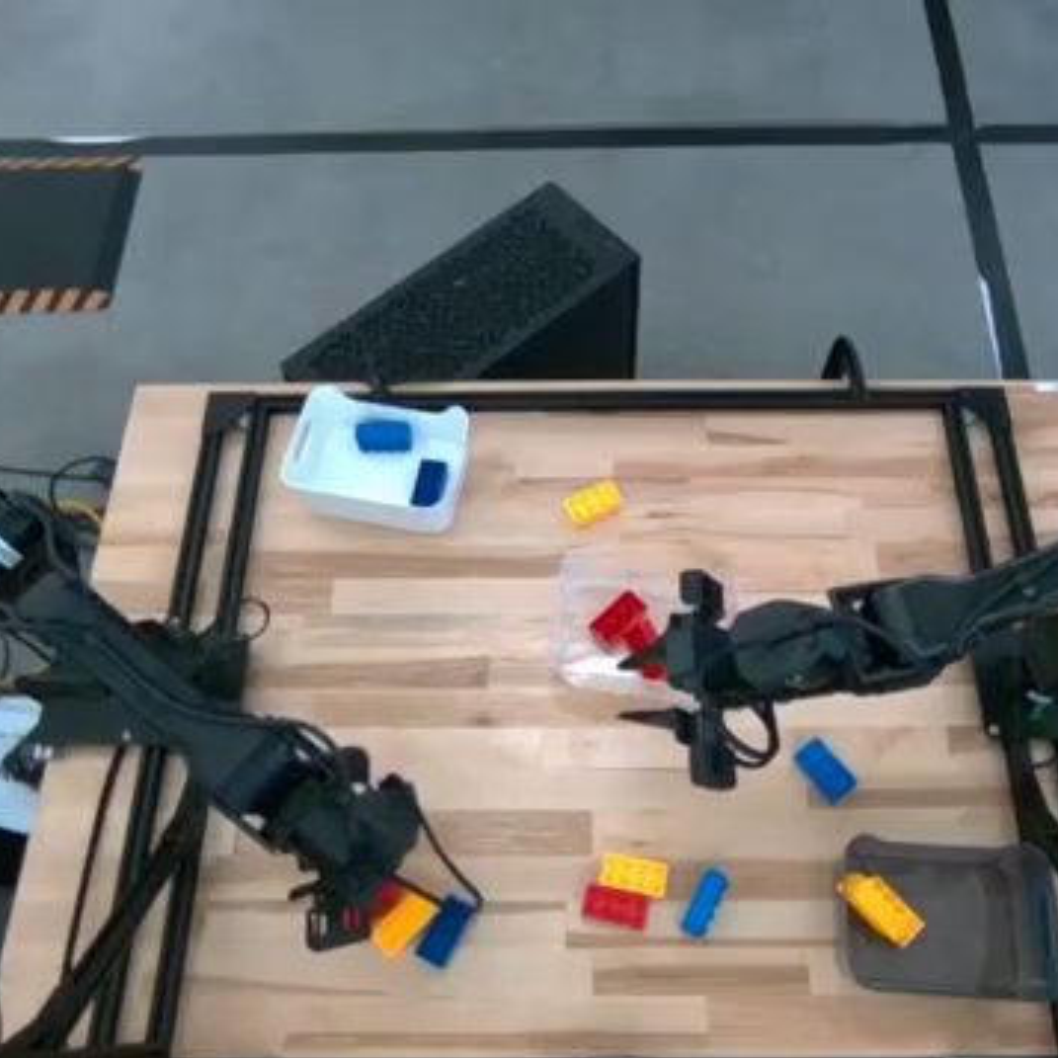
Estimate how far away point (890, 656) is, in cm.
70.4
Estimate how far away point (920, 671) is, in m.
0.70
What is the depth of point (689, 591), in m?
0.80
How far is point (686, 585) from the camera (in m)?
0.81
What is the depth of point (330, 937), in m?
0.79
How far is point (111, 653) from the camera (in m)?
0.67
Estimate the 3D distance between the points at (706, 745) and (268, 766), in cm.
33.7
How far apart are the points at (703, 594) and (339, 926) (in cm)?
41.7
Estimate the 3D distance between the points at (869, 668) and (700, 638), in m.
0.13
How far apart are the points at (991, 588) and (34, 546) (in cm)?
70.3
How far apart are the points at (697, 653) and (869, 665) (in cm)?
12.7
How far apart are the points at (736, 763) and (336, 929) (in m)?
0.36
